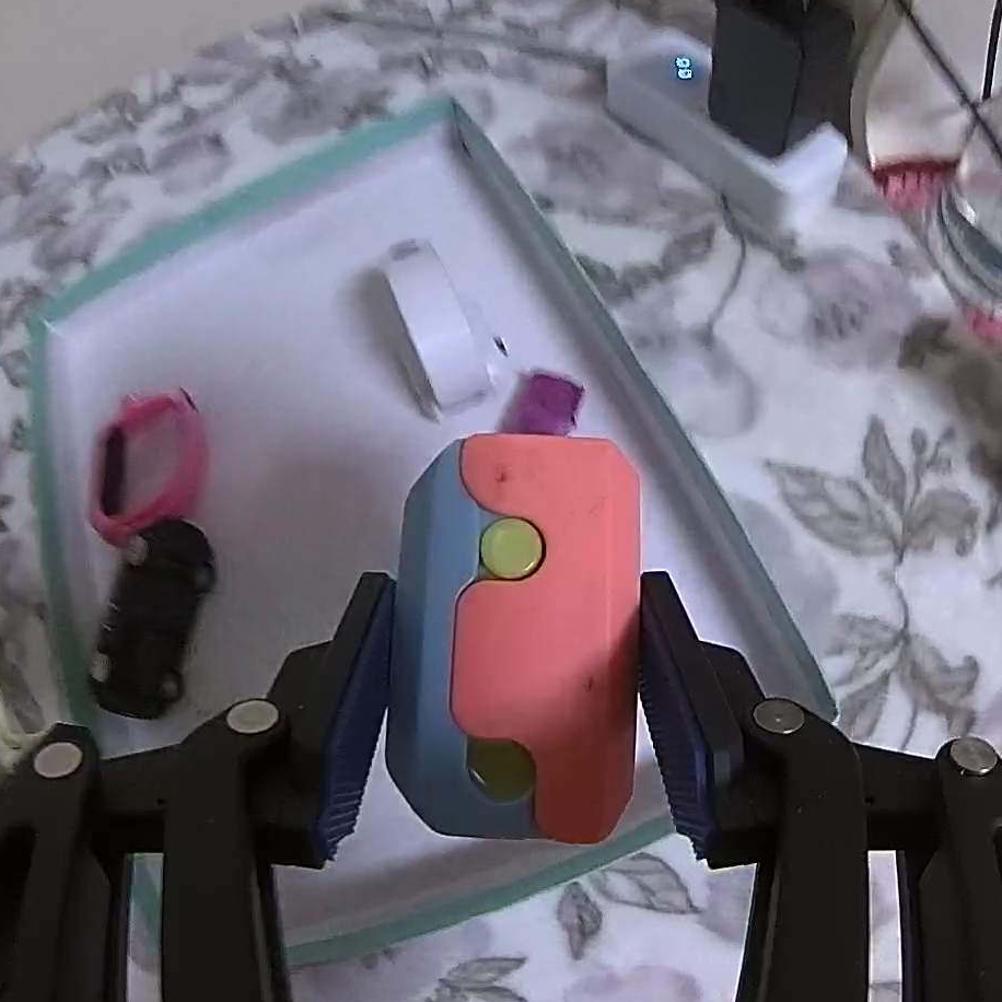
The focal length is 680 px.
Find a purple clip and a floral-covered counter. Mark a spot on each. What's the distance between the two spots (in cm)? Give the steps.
Purple clip: pixel (550, 400), depth ≈ 22.7 cm
Floral-covered counter: pixel (824, 519), depth ≈ 21.0 cm
Offset across the image ≈ 10.2 cm
Depth offset = 22.7 − 21.0 = 1.7 cm
Total distance = √(offset across the image² + depth offset²) = √(10.2² + 1.7²) = 10.3 cm
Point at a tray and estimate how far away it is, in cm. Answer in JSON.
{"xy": [266, 212], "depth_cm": 28.8}
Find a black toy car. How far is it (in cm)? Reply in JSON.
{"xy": [156, 622], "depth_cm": 20.2}
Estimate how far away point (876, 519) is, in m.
0.207
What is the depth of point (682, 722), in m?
0.082
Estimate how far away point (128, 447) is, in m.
0.255
